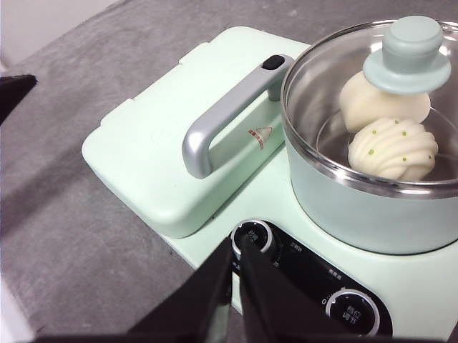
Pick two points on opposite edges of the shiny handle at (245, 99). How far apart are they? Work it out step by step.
Physical size ~ 13.4 cm
Opposite edges: (185, 165), (287, 55)
Size in pixels = sqrt((287 - 185)**2 + (165 - 55)**2) = 150 px
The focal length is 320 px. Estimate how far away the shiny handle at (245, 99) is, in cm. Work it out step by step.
Distance from the camera = focal length * physical size / size in pixels = 320 * 13.4 / 150 = 28.6 cm
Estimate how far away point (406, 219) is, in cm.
19.5
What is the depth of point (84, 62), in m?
0.614
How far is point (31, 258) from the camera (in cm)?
36.9
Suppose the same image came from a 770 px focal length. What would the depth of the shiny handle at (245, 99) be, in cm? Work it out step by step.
Distance from the camera = focal length * physical size / size in pixels = 770 * 13.4 / 150 = 68.8 cm
